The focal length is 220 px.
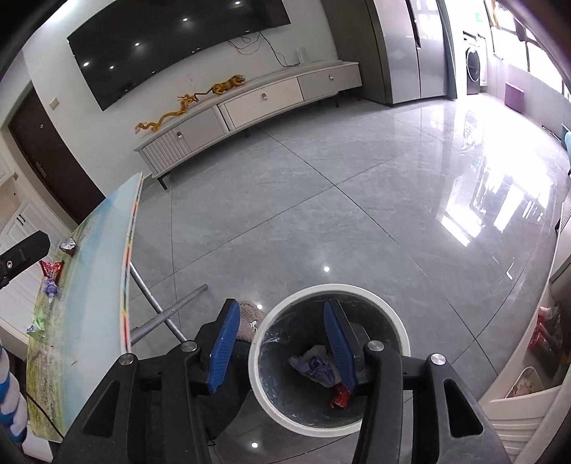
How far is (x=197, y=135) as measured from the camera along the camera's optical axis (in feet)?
4.183

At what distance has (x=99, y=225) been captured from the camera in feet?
1.239

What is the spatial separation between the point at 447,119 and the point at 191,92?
1946 mm

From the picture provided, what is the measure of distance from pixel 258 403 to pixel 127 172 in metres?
1.892

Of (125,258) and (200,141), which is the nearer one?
(125,258)

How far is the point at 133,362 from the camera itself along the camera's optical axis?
6.0 cm

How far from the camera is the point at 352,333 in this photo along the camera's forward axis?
0.085 meters

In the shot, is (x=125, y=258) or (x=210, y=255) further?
(x=210, y=255)

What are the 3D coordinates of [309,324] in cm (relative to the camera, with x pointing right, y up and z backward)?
(5.4, -15.0, -41.5)

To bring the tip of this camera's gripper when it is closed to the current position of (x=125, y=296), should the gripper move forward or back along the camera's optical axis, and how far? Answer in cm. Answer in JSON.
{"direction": "forward", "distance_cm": 8.4}

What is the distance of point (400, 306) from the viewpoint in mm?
538

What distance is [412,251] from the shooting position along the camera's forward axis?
62.5 cm

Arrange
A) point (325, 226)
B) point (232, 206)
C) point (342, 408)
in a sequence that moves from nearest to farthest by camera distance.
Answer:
1. point (342, 408)
2. point (325, 226)
3. point (232, 206)

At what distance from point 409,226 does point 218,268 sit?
0.723 metres

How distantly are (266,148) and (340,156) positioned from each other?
512 mm

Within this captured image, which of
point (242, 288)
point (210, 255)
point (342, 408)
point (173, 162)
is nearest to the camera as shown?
point (342, 408)

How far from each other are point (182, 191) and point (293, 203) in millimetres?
835

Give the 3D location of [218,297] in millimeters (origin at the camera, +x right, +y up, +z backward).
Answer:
(-219, -171, -729)

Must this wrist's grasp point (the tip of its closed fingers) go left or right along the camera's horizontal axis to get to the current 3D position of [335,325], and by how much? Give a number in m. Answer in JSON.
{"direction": "right", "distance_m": 0.023}

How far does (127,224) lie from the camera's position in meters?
0.309

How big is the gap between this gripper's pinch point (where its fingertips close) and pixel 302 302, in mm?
247

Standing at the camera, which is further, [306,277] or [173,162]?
[173,162]

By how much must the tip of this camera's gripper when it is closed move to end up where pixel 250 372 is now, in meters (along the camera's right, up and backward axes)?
(-0.050, -0.157, -0.174)

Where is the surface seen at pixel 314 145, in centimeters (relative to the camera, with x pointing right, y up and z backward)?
(19.0, 60.1, -117.5)

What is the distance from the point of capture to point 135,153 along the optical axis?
1.369 m

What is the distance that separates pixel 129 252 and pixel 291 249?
0.563m

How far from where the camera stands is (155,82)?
1.048 m
